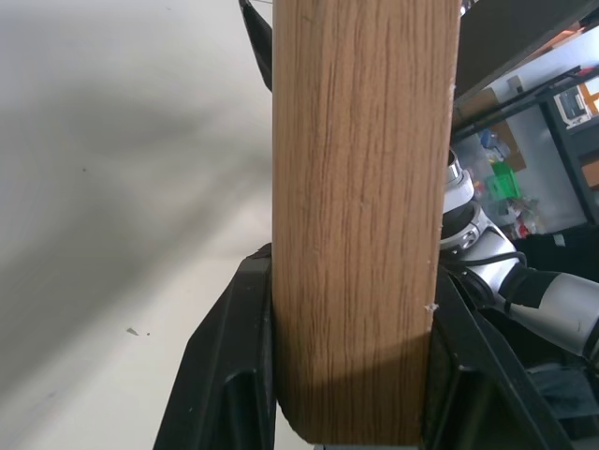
what's the gap in depth from the spot at column 269, row 405 to the spot at column 180, row 185
I need it in cm.
19.0
camera to the spot at column 45, row 393 distance pls
I need it in cm.
15.6
I need to know which of the spot at column 210, row 163 and the spot at column 418, row 374 is farther from the camera.
spot at column 210, row 163
Is the spot at column 456, row 292 nearer to the point the photo was taken from than the spot at column 223, row 103?
yes
